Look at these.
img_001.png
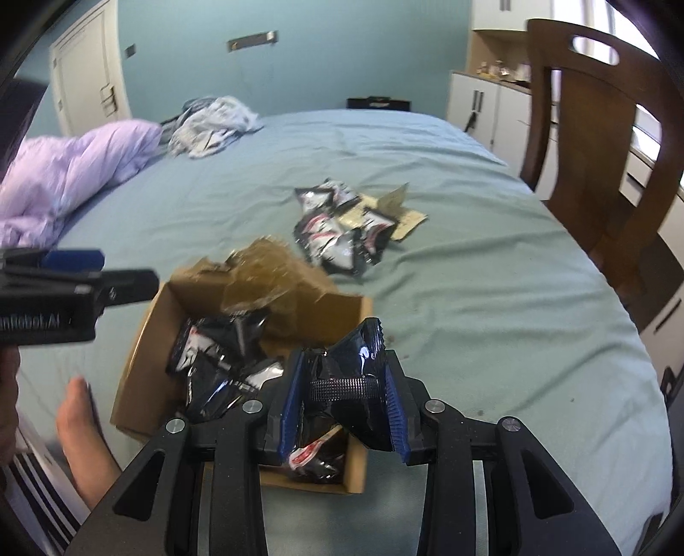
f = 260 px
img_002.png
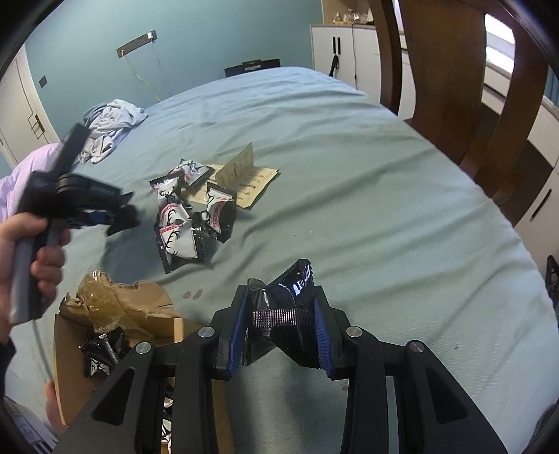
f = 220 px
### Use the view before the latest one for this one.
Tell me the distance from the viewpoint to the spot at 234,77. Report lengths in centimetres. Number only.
121.7

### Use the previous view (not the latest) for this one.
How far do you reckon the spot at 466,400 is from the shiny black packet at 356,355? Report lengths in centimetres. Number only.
14.4

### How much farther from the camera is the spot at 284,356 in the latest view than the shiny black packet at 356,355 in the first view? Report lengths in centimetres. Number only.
5.1

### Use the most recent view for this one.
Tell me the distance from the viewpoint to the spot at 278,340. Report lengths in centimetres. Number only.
10.2

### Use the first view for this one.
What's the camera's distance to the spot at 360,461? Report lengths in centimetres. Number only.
11.7

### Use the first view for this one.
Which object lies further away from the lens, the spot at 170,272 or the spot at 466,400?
spot at 170,272

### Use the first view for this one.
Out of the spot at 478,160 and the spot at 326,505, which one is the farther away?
spot at 478,160

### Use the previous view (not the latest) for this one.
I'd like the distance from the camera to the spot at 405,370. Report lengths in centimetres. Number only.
21.7

